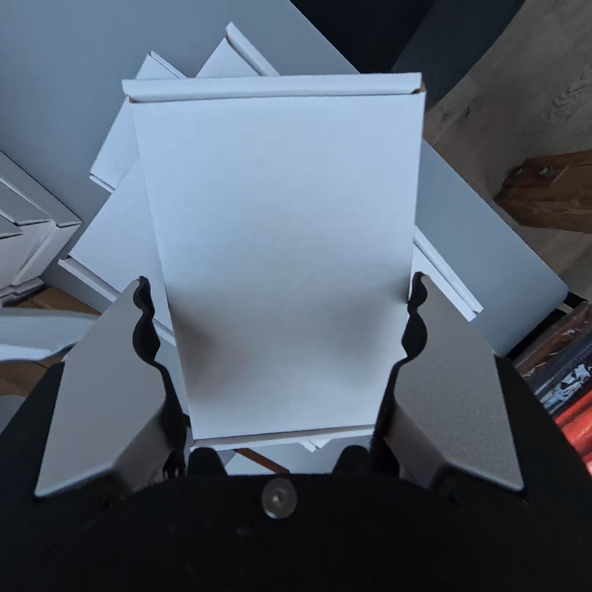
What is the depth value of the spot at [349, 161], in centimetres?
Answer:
11.0cm.
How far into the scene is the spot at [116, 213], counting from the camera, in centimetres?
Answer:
16.0cm.
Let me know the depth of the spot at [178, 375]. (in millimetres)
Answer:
493mm.
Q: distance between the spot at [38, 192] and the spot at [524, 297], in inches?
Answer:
29.1in.
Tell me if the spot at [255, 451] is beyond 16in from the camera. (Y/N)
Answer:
Y.
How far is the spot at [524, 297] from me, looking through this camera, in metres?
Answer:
0.512m.
